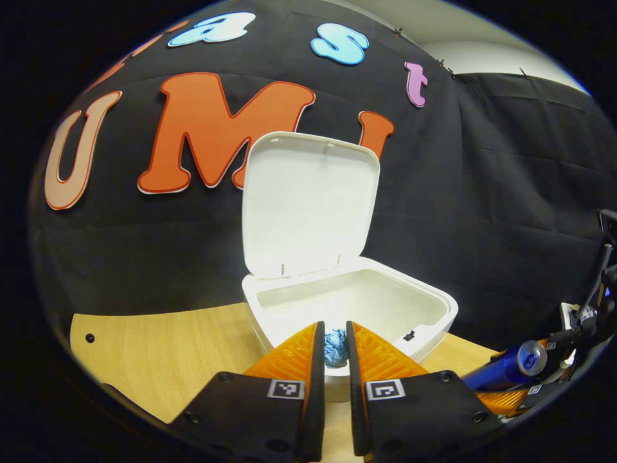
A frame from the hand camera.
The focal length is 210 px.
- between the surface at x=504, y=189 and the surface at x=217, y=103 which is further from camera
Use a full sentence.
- Looking at the surface at x=504, y=189 and the surface at x=217, y=103, the one further back is the surface at x=504, y=189.
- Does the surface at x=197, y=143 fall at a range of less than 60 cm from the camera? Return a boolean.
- True
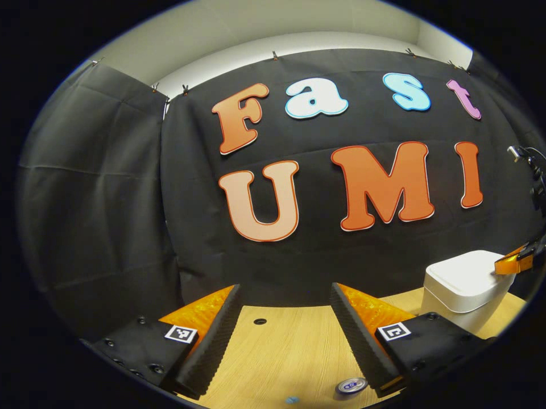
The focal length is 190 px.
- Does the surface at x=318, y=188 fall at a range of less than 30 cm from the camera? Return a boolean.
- False
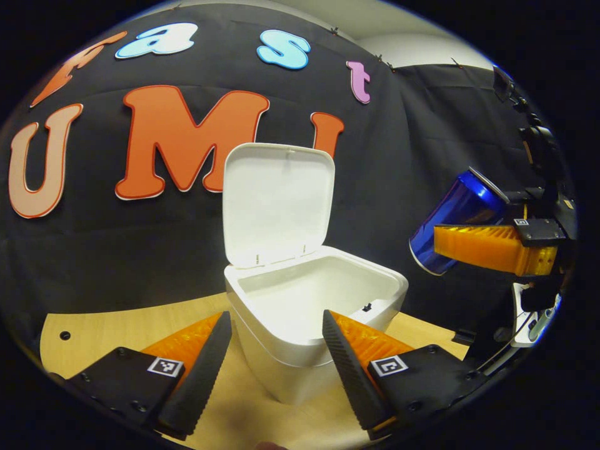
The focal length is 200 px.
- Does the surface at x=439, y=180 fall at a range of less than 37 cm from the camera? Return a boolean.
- False
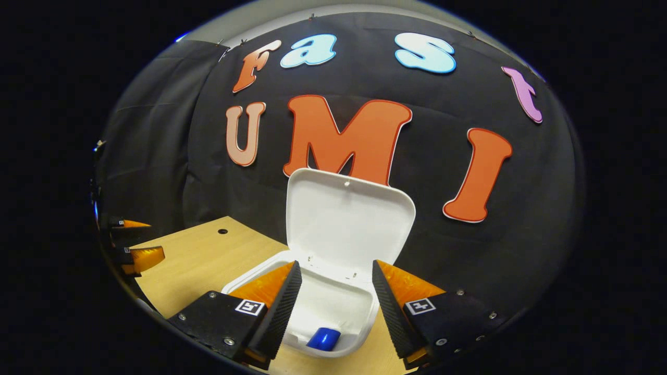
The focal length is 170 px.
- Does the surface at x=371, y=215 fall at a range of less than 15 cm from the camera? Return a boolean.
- False
